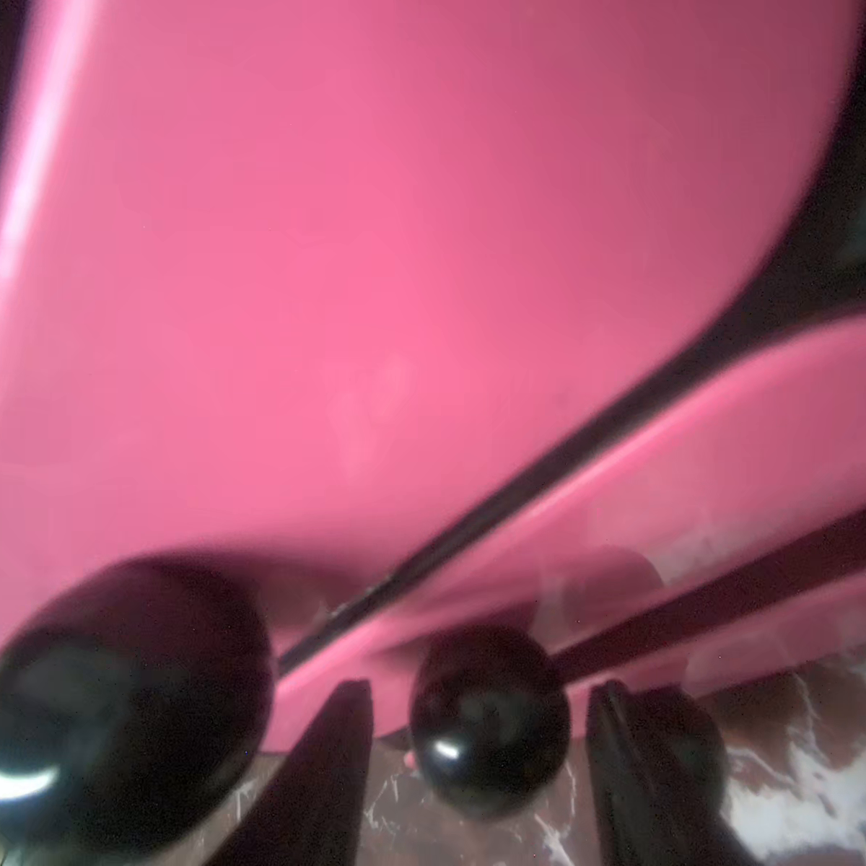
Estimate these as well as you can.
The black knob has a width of 0.029 meters.
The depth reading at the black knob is 0.084 meters.
